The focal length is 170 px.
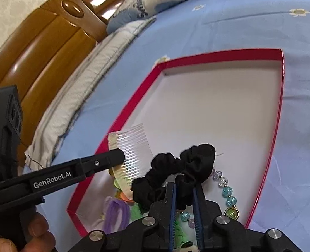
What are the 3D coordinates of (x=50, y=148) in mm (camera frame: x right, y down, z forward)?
(-316, 58, 441)

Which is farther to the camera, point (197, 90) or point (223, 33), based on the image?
point (223, 33)

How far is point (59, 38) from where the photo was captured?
2.520 ft

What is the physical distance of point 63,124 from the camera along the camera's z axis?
47.3 cm

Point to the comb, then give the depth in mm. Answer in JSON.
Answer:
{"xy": [129, 153], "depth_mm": 193}

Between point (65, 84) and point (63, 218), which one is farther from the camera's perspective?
point (65, 84)

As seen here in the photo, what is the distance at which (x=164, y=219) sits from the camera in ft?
0.25

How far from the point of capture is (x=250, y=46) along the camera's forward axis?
0.21 metres

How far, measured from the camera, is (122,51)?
595mm

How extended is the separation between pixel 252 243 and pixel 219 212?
0.088 ft

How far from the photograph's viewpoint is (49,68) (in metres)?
0.75

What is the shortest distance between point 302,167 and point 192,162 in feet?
0.29

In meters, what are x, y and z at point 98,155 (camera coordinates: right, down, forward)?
(-0.058, 0.029, 0.167)

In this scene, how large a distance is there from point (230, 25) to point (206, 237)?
0.36 metres

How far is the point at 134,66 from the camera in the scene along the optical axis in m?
0.42

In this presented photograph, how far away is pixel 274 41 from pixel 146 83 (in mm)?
217

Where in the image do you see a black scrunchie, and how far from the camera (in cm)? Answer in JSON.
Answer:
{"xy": [174, 166], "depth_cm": 13.9}

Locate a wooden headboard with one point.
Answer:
[46, 44]

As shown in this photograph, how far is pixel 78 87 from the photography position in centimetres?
52.1

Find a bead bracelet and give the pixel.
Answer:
(226, 193)

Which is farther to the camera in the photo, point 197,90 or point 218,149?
point 197,90
